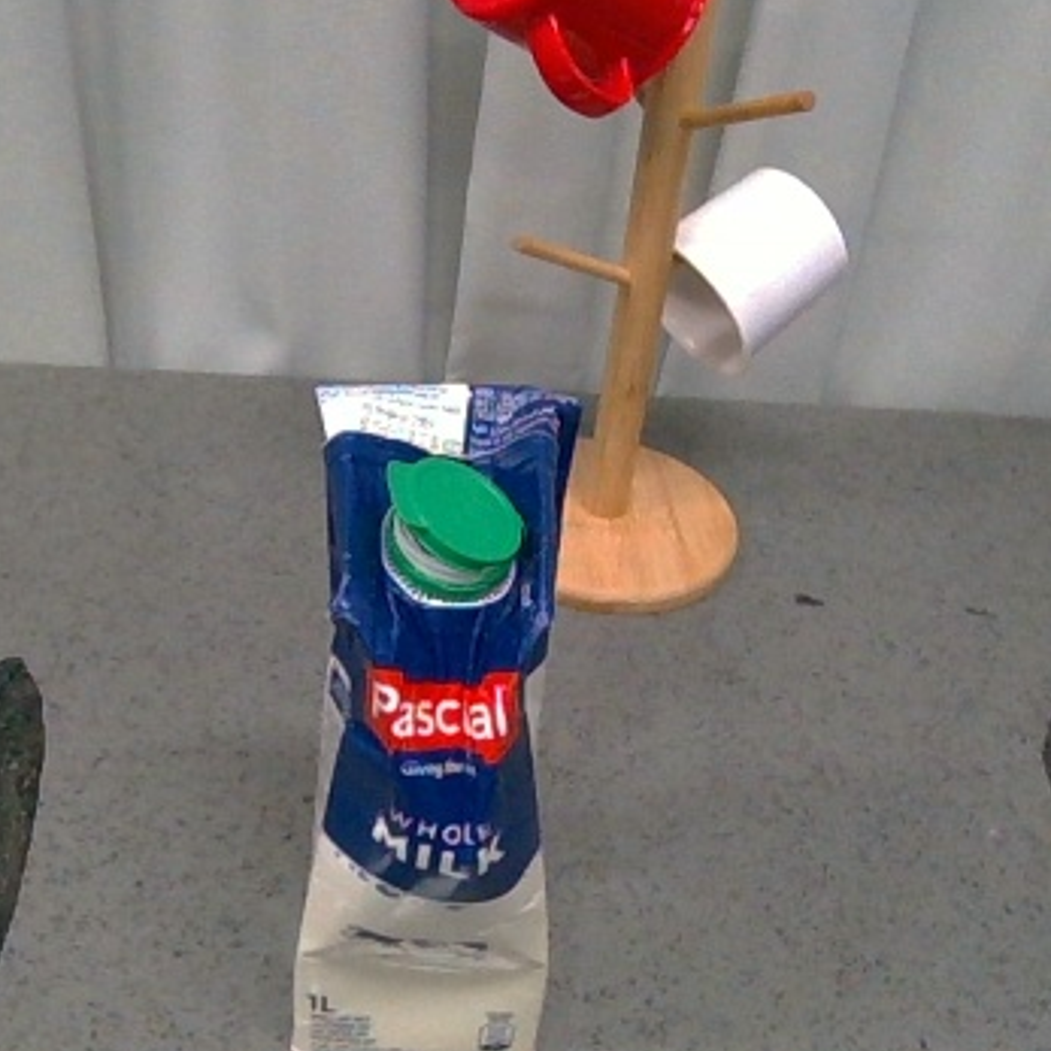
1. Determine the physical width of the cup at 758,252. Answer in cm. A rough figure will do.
6 cm
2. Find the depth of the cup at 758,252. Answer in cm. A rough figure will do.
51 cm
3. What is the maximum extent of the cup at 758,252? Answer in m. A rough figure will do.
0.09 m
